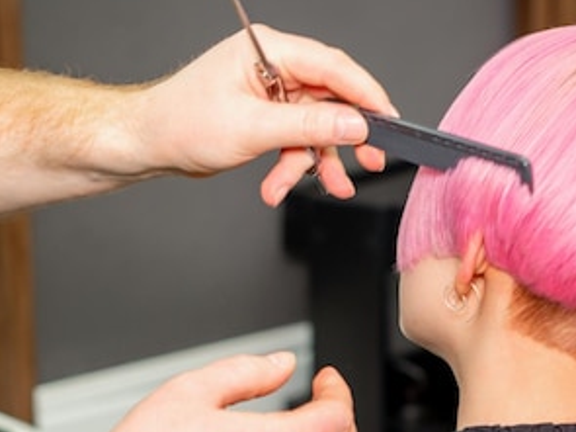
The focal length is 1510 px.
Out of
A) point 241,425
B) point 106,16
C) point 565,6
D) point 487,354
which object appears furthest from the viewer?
point 565,6

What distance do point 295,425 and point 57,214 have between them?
1.26 m

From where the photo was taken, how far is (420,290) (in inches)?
55.8

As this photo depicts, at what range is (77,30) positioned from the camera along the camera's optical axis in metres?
2.30

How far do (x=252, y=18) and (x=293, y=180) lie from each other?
4.12 ft

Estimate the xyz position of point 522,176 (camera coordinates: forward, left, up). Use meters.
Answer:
(1.26, -0.20, 0.03)

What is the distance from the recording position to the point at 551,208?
50.4 inches

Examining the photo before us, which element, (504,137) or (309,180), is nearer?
(504,137)

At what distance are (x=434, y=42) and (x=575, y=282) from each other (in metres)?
1.55

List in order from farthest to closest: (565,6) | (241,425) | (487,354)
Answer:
(565,6)
(487,354)
(241,425)

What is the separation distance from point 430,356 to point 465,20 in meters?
0.67

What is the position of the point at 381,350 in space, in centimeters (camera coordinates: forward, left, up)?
(246, -15, -22)

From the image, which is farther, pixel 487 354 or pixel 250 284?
pixel 250 284

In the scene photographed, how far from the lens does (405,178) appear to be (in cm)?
255

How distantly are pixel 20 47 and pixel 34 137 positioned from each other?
29.3 inches

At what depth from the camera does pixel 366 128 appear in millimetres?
1239

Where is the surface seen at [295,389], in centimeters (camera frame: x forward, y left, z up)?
(273, -1, -32)

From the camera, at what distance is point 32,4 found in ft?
7.36

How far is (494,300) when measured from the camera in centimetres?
138

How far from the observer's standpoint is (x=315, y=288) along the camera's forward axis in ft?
8.44

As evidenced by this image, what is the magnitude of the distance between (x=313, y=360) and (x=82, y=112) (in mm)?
1199

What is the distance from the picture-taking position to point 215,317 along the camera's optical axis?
2605mm
